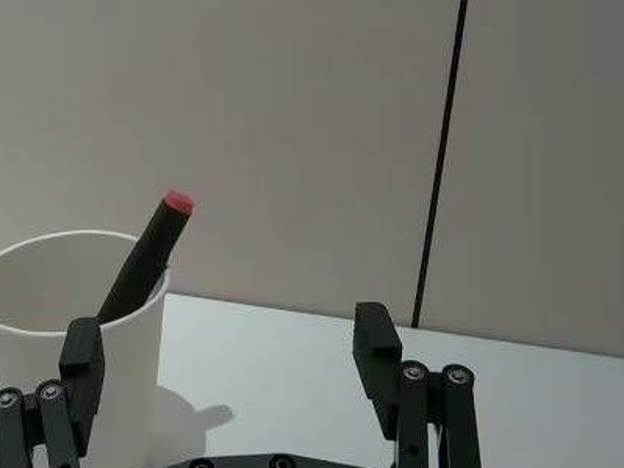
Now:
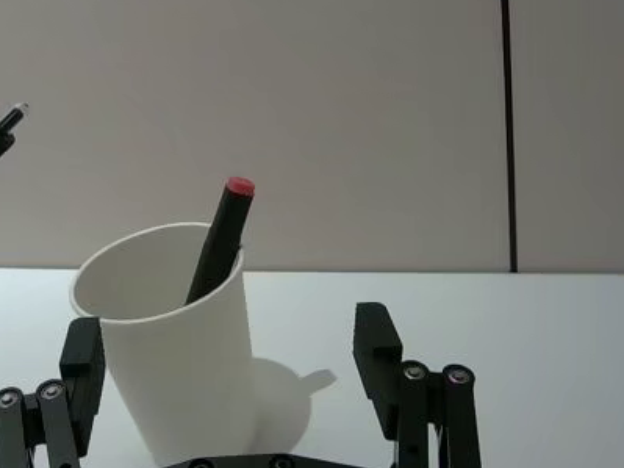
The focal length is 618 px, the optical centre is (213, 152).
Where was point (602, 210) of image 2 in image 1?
[506, 278]
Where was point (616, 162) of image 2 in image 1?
[527, 234]
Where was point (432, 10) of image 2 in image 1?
[386, 58]
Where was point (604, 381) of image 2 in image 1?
[494, 445]
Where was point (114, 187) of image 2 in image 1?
[23, 181]
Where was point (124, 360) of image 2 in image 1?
[21, 375]
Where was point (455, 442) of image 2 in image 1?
on the gripper
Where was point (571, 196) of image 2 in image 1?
[481, 261]
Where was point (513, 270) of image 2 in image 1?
[415, 325]
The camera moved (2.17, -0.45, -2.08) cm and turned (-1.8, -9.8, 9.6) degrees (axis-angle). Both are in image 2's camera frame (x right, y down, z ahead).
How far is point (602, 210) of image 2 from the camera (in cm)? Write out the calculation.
Match in image 1: (506, 278)
Lens distortion: small
With the camera's turn undone = (506, 278) rotated by (1.8, 9.8, -9.6) degrees = (664, 205)
Shift in x = 664 - 602 = 62 px
Pixels from centre = 664 - 213 = 451 px
Depth = (focal length * move right - pixels from centre * move ahead) / shift = (618 * 2.17 - 451 * (-2.08)) / 62 = (1341.06 - (-938.08)) / 62 = 2279.14 / 62 = 36.8 cm
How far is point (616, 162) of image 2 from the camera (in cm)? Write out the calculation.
Match in image 1: (527, 234)
Lens distortion: small
With the camera's turn undone = (527, 234) rotated by (1.8, 9.8, -9.6) degrees = (682, 154)
Shift in x = 682 - 616 = 66 px
Pixels from centre = 682 - 213 = 469 px
Depth = (focal length * move right - pixels from centre * move ahead) / shift = (618 * 2.17 - 469 * (-2.08)) / 66 = (1341.06 - (-975.52)) / 66 = 2316.58 / 66 = 35.1 cm
